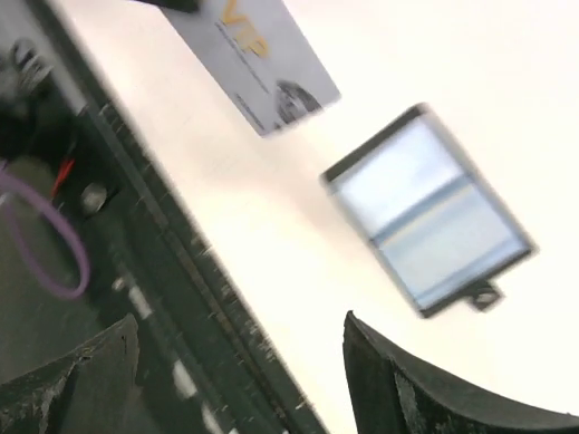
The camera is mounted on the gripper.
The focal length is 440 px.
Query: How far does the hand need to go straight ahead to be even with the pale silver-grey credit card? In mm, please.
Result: 120
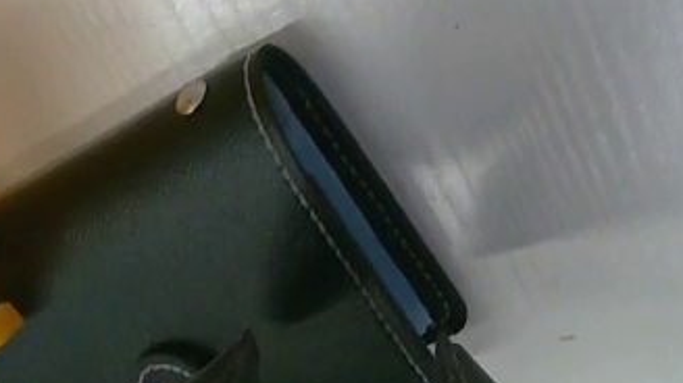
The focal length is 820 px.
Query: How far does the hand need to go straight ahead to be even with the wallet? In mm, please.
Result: 18
